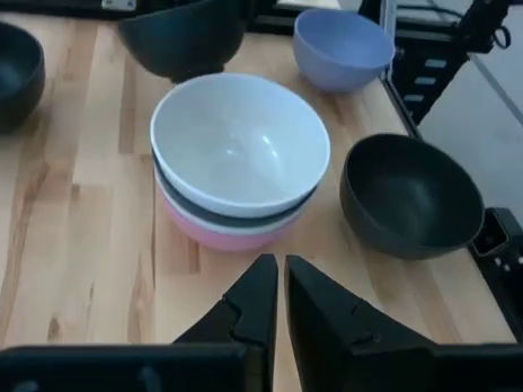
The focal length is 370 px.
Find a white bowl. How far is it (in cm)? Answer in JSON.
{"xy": [240, 140], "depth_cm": 36.6}
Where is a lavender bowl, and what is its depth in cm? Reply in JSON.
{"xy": [343, 45], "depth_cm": 57.7}
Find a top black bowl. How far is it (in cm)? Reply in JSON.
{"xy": [183, 39], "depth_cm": 35.0}
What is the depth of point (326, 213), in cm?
42.8
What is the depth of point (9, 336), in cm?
29.9
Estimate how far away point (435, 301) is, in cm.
38.6
